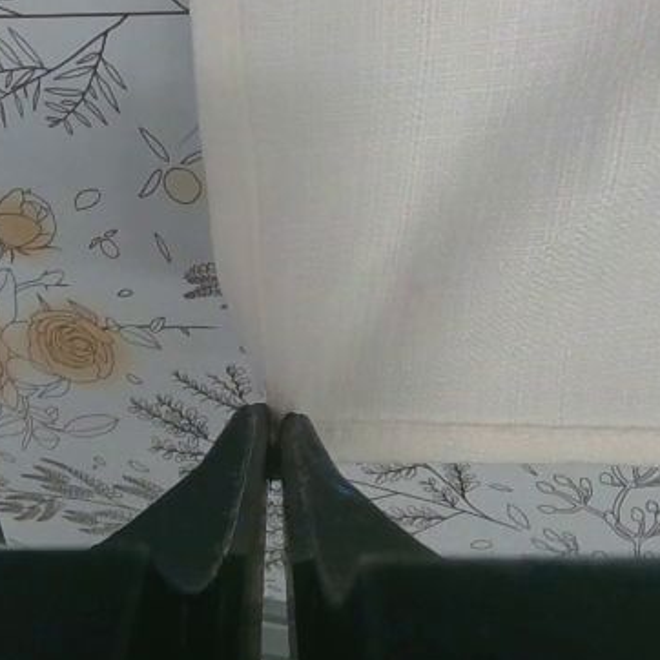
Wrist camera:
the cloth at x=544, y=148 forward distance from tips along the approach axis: 25 mm
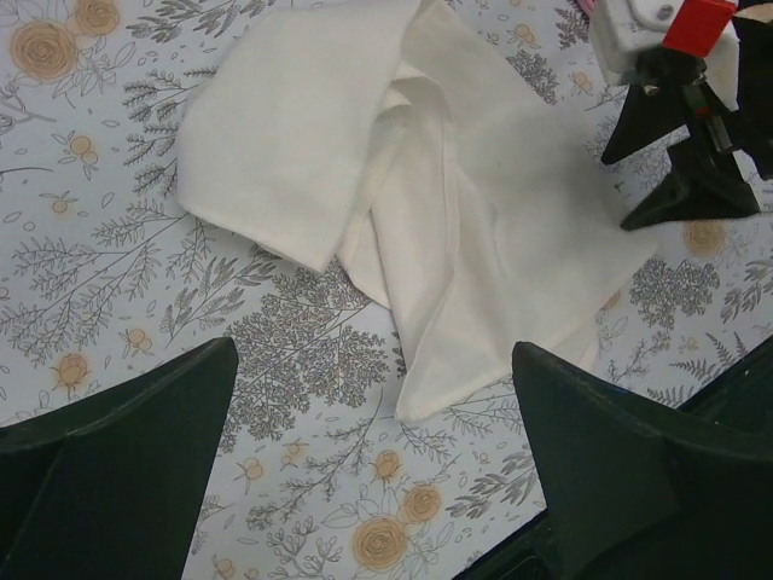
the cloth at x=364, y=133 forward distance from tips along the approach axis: 179 mm
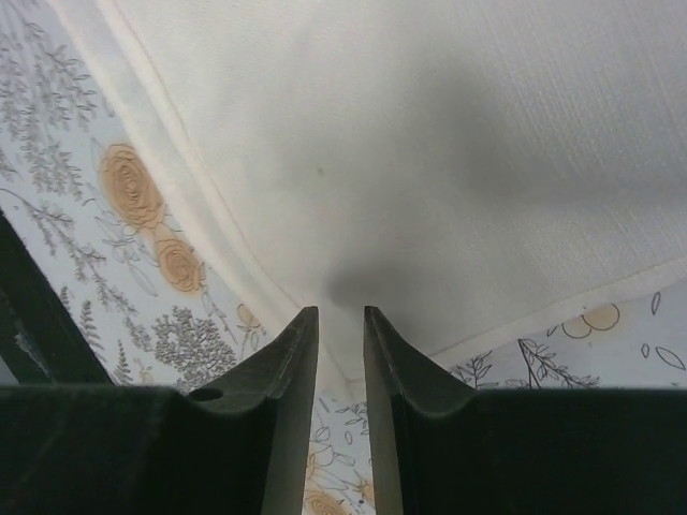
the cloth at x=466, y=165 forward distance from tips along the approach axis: 21 mm
